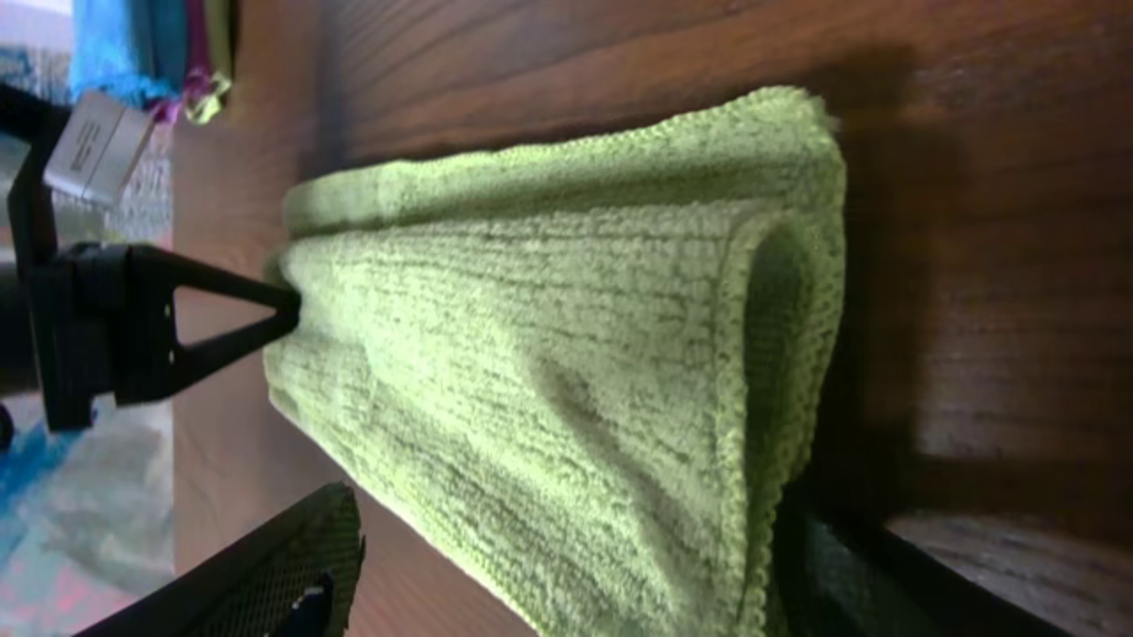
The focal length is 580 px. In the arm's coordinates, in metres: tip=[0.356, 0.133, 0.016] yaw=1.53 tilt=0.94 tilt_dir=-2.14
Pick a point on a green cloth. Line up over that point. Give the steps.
Green cloth: pixel (549, 365)
Where the gripper would land: (602, 513)
Gap right in the picture ≈ -0.010 m
Gap up in the picture ≈ 0.026 m
Picture right, in the arm's axes = (cos(yaw), sin(yaw)) = (cos(1.53), sin(1.53)) = (0.041, 0.999)
Picture up, in the arm's axes = (-sin(yaw), cos(yaw)) = (-0.999, 0.041)
Move = gap right × picture right + gap up × picture up = -0.010 × (0.041, 0.999) + 0.026 × (-0.999, 0.041) = (-0.026, -0.009) m
Target = tip + move = (0.356, 0.133) + (-0.026, -0.009) = (0.330, 0.124) m
Length of the move = √((-0.026)² + (-0.009)²) = 0.028 m
Lined up already (within 0.02 m)? 0.028 ≥ 0.02, so no
